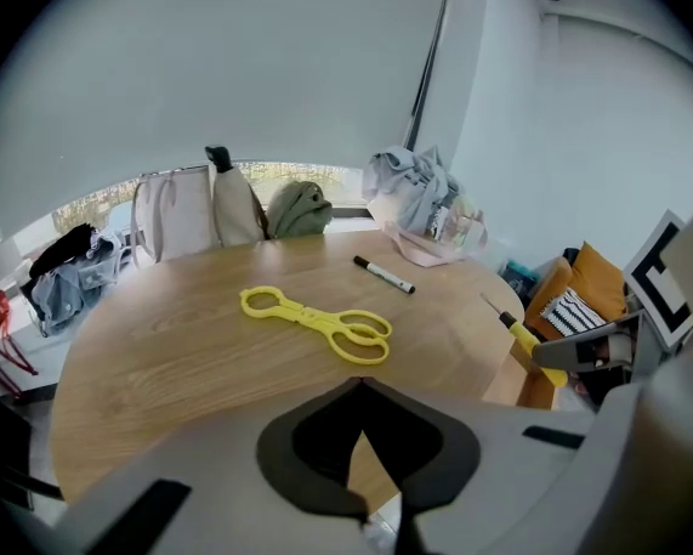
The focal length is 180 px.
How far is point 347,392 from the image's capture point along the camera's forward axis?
0.087m

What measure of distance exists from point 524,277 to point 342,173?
145.6 centimetres

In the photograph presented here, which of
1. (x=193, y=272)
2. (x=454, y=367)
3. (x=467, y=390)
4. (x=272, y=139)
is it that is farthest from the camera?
(x=272, y=139)

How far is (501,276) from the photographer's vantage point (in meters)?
1.219

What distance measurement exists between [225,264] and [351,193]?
2.648ft

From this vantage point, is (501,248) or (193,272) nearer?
(193,272)

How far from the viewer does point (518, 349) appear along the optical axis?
33.3cm

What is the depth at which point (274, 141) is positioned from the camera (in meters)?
0.536

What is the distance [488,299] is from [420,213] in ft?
1.273

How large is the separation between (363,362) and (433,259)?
1.105 feet

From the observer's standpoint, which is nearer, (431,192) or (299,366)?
(299,366)

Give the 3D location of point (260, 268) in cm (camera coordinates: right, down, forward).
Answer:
(-16.3, -1.7, 33.3)

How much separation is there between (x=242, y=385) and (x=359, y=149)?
0.896 m

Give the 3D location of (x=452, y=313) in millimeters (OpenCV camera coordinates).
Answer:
(189, 64, 294)

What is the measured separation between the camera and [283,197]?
1.579ft

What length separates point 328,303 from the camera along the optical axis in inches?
11.00

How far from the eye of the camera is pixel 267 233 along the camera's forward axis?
0.468 meters

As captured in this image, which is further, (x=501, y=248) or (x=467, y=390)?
(x=501, y=248)

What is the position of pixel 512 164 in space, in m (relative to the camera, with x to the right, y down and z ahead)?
(1.211, -0.868, 0.940)

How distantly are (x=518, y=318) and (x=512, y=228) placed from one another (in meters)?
1.414

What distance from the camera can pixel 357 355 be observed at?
207 millimetres

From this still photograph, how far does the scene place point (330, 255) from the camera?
1.342ft

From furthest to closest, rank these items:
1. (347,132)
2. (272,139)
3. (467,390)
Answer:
(347,132), (272,139), (467,390)
